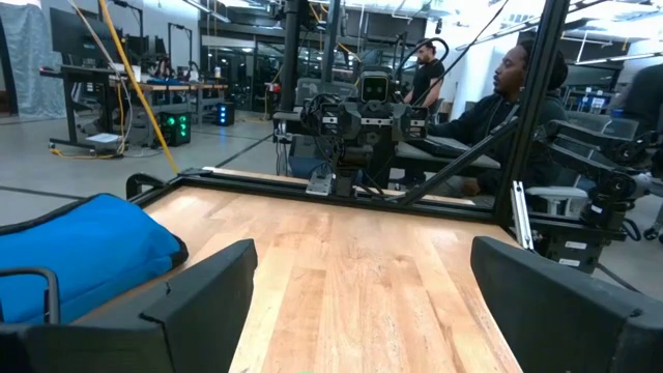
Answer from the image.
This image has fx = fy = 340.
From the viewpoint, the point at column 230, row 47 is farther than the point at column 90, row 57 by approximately 1.87 meters.
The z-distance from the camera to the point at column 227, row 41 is 5.56 meters.
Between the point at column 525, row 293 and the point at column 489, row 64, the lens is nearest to the point at column 525, row 293.
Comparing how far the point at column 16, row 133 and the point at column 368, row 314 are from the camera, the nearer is the point at column 368, row 314.
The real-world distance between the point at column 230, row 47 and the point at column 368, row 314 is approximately 6.04 meters.
